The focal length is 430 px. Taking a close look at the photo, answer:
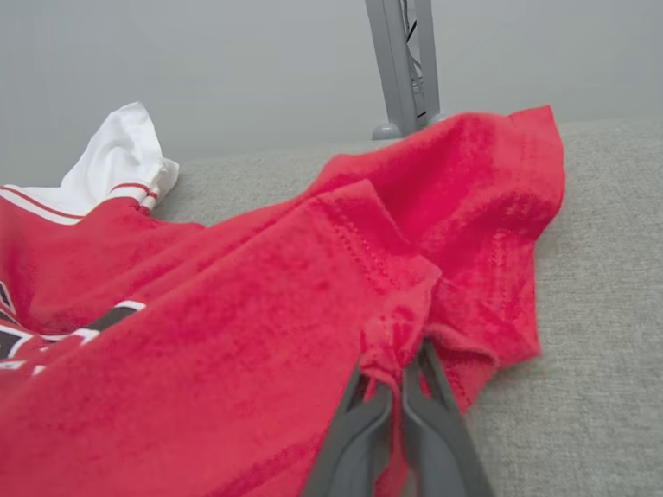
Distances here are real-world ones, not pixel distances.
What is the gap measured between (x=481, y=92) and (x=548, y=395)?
1.541 ft

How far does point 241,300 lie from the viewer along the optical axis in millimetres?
136

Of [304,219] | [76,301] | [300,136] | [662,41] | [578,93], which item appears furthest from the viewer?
[300,136]

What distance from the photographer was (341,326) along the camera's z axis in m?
0.13

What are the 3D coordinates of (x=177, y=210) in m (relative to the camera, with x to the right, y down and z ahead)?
(-0.089, -0.022, 0.266)

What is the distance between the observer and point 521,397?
0.12m

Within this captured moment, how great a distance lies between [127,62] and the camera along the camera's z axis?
0.58 metres

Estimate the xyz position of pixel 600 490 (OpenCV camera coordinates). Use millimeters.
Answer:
(68, 61, 96)

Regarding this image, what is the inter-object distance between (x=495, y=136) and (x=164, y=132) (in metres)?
0.58

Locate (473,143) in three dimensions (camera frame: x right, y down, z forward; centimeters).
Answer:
(5.3, -3.9, 15.6)

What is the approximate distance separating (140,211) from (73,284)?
0.05 metres

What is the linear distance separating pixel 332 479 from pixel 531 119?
0.16 m

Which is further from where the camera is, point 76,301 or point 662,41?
point 662,41

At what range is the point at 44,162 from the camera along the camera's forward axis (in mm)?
724

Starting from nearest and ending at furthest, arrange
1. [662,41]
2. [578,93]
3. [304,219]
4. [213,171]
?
1. [304,219]
2. [213,171]
3. [662,41]
4. [578,93]

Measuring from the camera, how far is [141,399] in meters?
0.13

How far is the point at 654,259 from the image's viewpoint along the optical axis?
0.15 meters

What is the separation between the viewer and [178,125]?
62.6 cm

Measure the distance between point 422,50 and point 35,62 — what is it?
0.50m

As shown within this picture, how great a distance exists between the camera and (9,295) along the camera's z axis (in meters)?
0.19

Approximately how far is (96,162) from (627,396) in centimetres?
31.6

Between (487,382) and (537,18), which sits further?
(537,18)

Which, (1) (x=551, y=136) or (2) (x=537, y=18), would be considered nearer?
(1) (x=551, y=136)
